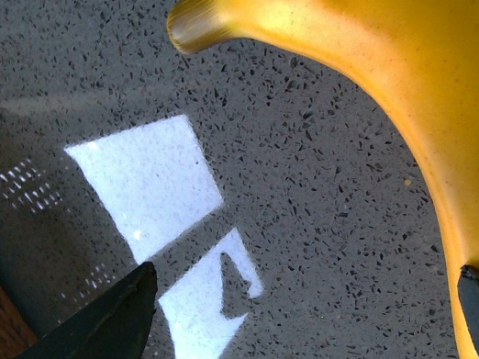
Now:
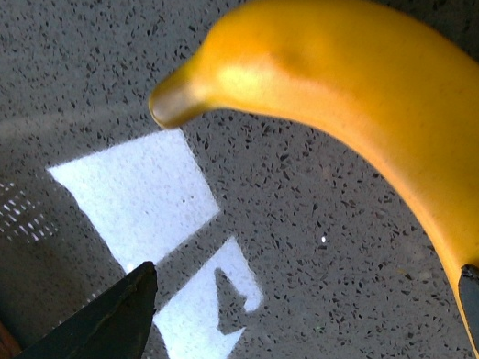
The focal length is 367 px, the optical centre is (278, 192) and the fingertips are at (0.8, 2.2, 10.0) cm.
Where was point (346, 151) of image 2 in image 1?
[375, 109]
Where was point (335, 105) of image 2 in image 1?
[368, 44]
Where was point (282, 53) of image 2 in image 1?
out of view
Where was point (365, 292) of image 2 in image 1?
[386, 264]
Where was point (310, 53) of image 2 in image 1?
out of view
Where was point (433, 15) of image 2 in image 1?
out of view
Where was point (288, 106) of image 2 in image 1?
[316, 40]
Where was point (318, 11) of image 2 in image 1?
out of view
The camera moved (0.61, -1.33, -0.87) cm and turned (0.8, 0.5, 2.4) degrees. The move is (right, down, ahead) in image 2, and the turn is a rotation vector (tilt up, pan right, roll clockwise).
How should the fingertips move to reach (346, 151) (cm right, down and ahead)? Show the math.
Same point in image 1: (375, 109)
Lens distortion: small
Corrected for the turn = (375, 109) rotated by (-0.8, -0.5, -2.4) degrees = (368, 111)
Disparity in y = 111 − 151 = -40 px
Pixels from centre = 111 − 192 = -81 px
Depth = (focal length × move down − pixels from centre × move ahead) ÷ disparity = (367 × (-1.33) − (-81) × (-0.87)) ÷ (-40) = (-488.11 − 70.47) ÷ (-40) = -558.58 ÷ (-40) = 14.0 cm
Right of the camera = (x − centre x) × depth ÷ focal length = (346 − 278) × 14.0 ÷ 367 = 2.6 cm
Down from the camera = (y − centre y) × depth ÷ focal length = (151 − 192) × 14.0 ÷ 367 = -1.6 cm
Offset = (right, down, depth) − fingertips = (2.6, -1.6, 14.0) − (0.8, 2.2, 10.0) = (1.8, -3.8, 4.0) cm
Is that point where the fingertips would close? no
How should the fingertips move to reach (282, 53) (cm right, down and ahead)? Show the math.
Same point in image 1: out of view, so can't triangulate
Estimated depth ≈ 9.5 cm
Right of the camera = (x − centre x) × depth ÷ focal length = (282 − 278) × 9.5 ÷ 367 = 0.1 cm
Down from the camera = (y − centre y) × depth ÷ focal length = (53 − 192) × 9.5 ÷ 367 = -3.6 cm
Offset = (right, down, depth) − fingertips = (0.1, -3.6, 9.5) − (0.8, 2.2, 10.0) = (-0.7, -5.8, -0.5) cm
Is that point where the fingertips would close? no
